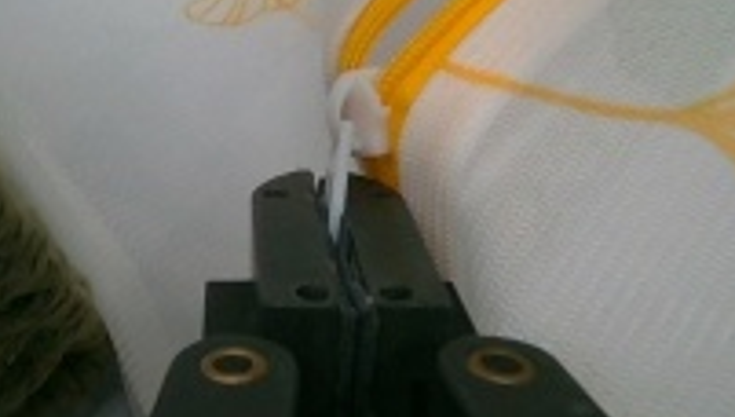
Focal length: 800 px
- foreground pick, the spot at (411, 20) vs the spot at (265, 367): spot at (265, 367)
- depth order the spot at (371, 323) vs the spot at (100, 96) - farther: spot at (100, 96)
- the spot at (382, 312) compared to the spot at (444, 199), nearer: spot at (382, 312)
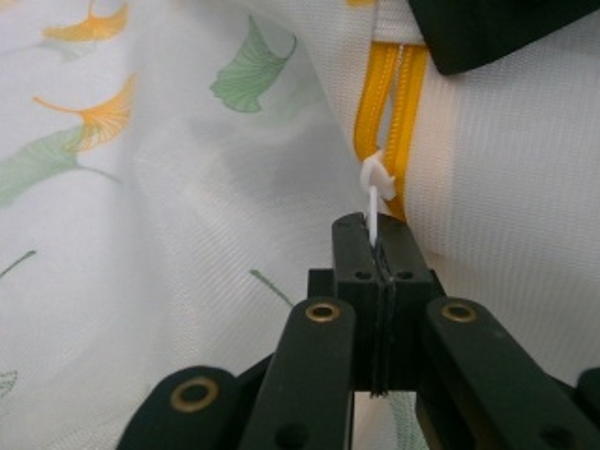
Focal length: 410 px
- foreground pick, the spot at (310, 342) vs the spot at (90, 205): spot at (310, 342)
- depth order the spot at (12, 169) vs the spot at (362, 45) - farther: spot at (12, 169)
- the spot at (164, 201) compared to the spot at (59, 23), nearer: spot at (164, 201)
